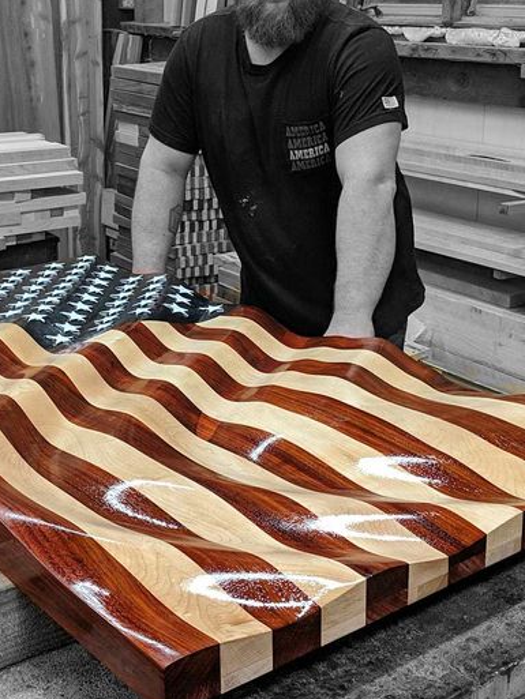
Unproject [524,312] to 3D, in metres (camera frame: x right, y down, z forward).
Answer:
(0.85, -0.12, 3.42)

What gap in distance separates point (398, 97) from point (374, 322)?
524mm

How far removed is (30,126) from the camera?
5342 mm

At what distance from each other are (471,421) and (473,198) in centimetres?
257

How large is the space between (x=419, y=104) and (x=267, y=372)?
2594mm

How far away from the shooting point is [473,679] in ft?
3.92

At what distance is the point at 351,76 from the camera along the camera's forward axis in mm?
2296

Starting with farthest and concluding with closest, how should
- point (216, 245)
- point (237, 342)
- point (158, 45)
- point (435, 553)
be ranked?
point (158, 45) → point (216, 245) → point (237, 342) → point (435, 553)

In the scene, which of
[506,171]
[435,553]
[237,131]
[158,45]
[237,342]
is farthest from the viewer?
[158,45]

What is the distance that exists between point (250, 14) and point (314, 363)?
102 cm

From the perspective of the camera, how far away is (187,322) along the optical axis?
6.59ft

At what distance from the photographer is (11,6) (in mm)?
5229

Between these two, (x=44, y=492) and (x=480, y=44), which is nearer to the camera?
(x=44, y=492)

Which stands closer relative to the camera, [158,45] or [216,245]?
[216,245]

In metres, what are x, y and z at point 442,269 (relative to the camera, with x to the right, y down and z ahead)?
(0.65, -0.29, 3.76)

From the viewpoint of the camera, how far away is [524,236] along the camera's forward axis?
12.0 ft

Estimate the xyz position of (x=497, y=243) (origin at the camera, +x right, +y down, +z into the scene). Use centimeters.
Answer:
(79, -36, 353)

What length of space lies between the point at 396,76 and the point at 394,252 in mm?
400

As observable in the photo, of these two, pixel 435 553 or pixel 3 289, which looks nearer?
pixel 435 553

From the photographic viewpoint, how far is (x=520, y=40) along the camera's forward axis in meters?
3.50

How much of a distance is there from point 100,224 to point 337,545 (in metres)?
5.00

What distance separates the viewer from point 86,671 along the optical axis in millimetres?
1215

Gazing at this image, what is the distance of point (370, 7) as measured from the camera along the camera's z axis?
4177 millimetres
